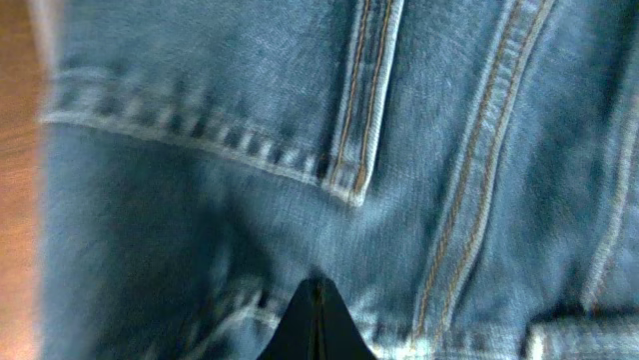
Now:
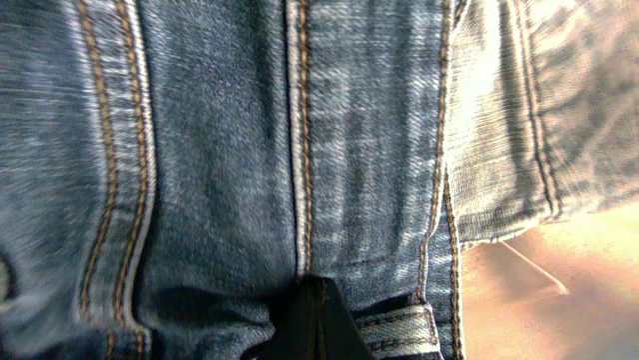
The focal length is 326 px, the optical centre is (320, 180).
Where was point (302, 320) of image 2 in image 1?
on the gripper
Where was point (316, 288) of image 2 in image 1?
on the gripper
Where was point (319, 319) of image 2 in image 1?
on the gripper
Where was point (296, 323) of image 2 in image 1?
on the gripper
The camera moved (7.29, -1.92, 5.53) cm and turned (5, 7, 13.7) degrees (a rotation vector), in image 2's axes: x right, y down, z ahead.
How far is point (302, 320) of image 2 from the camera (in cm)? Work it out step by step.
Match in image 1: it moves with the camera, so can't triangulate
Estimated depth ≈ 6.8 cm
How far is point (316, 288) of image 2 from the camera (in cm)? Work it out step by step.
Match in image 1: it moves with the camera, so can't triangulate
Estimated depth ≈ 8.5 cm
